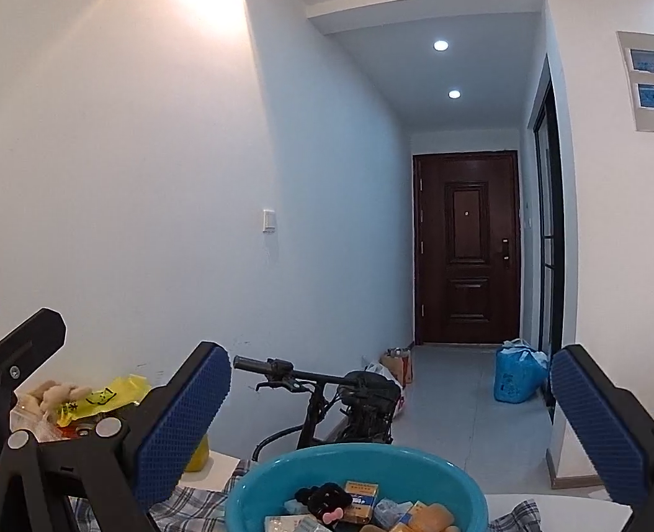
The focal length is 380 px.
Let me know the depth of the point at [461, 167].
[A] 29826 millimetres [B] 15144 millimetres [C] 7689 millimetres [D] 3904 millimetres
D
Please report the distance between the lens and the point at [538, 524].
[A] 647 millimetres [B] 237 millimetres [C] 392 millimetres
C
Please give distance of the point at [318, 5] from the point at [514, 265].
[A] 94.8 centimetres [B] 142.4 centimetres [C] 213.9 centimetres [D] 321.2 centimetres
D
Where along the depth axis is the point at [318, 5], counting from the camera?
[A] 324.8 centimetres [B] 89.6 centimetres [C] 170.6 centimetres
C
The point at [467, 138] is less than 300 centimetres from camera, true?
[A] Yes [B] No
B
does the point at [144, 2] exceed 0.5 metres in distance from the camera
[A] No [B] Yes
B
